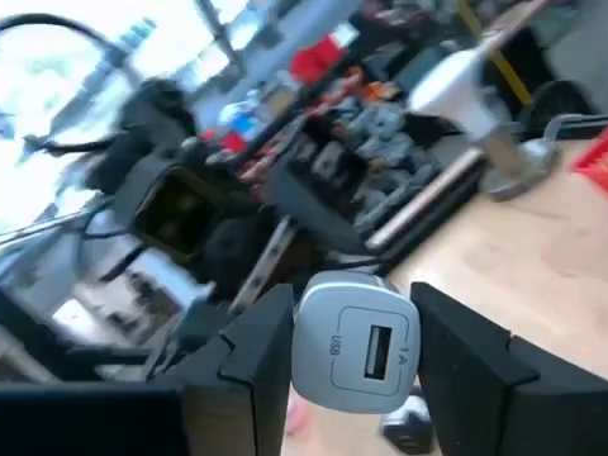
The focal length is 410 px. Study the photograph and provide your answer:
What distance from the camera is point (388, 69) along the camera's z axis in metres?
2.069

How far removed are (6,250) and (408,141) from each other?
367.0 cm

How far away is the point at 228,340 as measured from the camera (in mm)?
73

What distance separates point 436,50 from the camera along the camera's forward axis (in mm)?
1974

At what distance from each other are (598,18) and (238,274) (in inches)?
157.45

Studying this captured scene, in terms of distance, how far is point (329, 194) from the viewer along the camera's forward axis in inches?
9.35

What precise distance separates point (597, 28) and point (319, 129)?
3.811m

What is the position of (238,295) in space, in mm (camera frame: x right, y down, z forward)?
(-36, 38, 230)

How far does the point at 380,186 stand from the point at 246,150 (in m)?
0.753

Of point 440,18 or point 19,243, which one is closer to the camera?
point 440,18

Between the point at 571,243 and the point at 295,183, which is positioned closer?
the point at 295,183

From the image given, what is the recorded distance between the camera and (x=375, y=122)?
2.069 m

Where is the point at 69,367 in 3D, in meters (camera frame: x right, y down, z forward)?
(-0.340, 0.202, 0.591)

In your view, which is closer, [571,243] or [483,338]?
[483,338]

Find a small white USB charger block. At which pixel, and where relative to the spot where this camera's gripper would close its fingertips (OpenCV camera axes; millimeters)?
[354,345], offset (-1, 7, -17)

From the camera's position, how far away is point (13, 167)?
353.9 centimetres

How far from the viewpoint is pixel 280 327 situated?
80mm

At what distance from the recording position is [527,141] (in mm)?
549
